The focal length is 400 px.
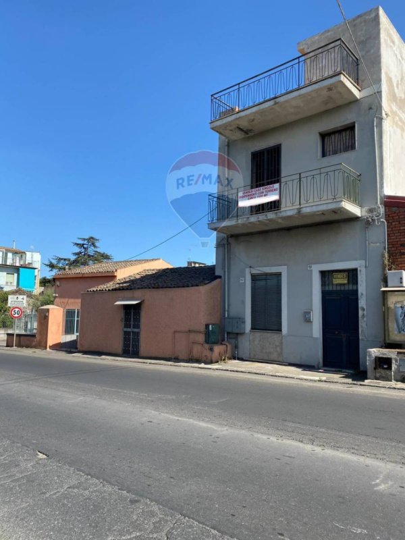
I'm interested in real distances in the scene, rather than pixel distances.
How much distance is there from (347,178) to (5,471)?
37.2 feet

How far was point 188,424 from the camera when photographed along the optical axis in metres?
5.95

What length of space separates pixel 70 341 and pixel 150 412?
17.7 meters

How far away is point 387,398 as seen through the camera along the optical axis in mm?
7938

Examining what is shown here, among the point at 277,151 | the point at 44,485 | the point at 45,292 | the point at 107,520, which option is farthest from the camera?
the point at 45,292

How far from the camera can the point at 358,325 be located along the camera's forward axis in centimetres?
1195

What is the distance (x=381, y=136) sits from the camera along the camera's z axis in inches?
472

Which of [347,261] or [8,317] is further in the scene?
[8,317]

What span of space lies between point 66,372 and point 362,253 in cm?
935

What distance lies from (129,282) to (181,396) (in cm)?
1198

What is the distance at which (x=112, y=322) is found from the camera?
1831cm

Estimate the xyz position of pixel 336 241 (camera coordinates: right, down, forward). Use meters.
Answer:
(4.19, -0.90, 12.59)

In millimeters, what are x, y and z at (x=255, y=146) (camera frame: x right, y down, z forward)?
(2000, -4674, 15188)

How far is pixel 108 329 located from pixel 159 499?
50.7 ft

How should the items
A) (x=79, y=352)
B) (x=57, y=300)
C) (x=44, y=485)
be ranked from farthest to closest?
(x=57, y=300)
(x=79, y=352)
(x=44, y=485)

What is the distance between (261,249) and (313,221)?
2318mm

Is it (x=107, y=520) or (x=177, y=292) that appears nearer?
(x=107, y=520)

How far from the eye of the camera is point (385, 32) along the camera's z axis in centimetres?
1279

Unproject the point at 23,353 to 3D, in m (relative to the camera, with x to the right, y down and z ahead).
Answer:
(-8.59, 4.00, 19.30)

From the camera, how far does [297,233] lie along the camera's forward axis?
1359 cm

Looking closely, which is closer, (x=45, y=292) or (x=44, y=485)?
(x=44, y=485)

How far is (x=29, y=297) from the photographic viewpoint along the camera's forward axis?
36.0m

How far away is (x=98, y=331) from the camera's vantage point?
61.7 ft
